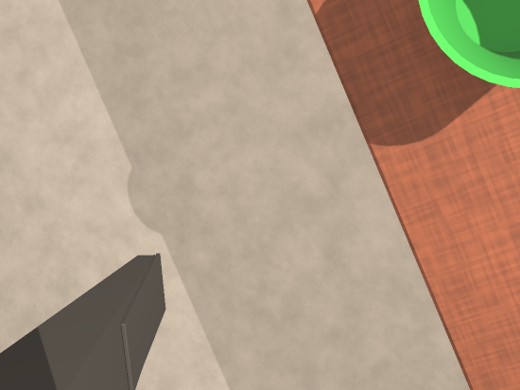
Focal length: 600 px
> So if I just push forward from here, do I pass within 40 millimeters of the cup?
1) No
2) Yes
1) No
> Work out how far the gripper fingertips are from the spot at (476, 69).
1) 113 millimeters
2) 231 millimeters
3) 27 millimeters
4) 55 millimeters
1) 113 millimeters
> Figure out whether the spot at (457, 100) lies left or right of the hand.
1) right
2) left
1) right
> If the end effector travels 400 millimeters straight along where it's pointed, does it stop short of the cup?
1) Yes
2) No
2) No
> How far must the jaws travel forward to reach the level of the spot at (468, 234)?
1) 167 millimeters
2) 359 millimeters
1) 167 millimeters
